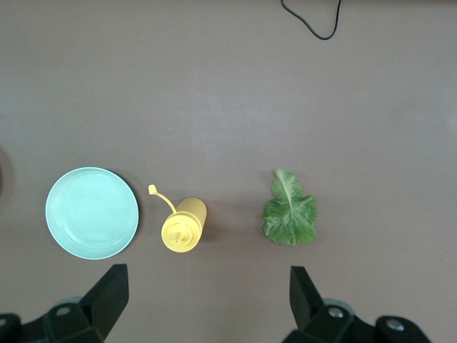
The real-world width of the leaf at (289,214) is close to 11 cm.
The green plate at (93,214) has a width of 20 cm.
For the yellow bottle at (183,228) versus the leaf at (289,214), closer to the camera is the yellow bottle.
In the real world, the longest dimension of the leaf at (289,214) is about 15 cm.
